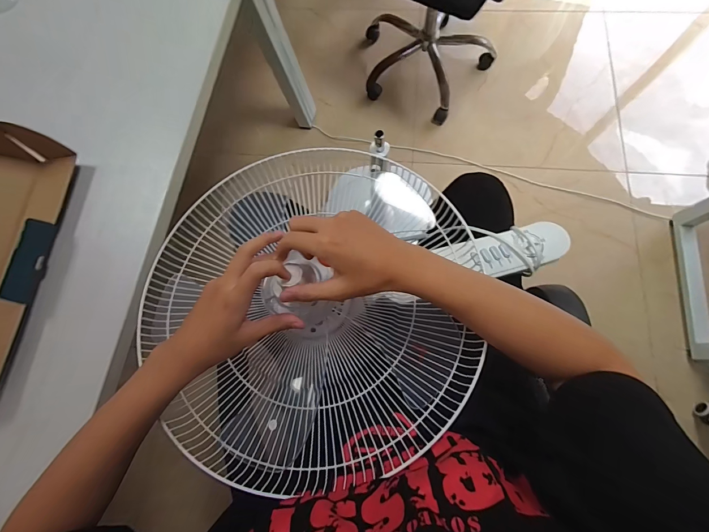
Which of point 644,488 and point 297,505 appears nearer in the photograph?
point 644,488

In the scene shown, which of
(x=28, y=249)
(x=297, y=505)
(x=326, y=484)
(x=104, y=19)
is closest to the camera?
(x=297, y=505)

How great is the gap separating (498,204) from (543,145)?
84.8 cm

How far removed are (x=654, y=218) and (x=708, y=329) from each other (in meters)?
0.419

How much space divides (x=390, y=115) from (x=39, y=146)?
4.000 ft

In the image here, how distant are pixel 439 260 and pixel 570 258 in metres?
1.124

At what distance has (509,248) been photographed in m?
0.550

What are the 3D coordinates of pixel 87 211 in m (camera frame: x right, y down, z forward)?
(-0.396, -0.080, 0.492)

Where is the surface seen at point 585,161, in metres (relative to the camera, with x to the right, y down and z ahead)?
(0.942, -0.428, 1.356)

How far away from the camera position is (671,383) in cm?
108.6

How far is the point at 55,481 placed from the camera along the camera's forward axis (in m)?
0.320

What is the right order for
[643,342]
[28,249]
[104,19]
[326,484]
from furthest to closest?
[643,342] → [104,19] → [28,249] → [326,484]

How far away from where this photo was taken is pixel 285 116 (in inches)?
56.81

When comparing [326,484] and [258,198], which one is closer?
[326,484]

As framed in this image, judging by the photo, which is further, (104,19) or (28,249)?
(104,19)

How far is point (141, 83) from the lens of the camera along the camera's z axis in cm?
114.8

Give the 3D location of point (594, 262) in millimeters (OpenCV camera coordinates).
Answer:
(877, -13, 1215)

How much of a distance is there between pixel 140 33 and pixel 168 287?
3.724 ft

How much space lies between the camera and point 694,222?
112.6 centimetres

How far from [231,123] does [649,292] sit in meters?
1.756

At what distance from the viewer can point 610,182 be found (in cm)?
131.5

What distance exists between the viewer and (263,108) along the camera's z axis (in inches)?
56.42

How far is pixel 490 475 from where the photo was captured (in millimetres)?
263
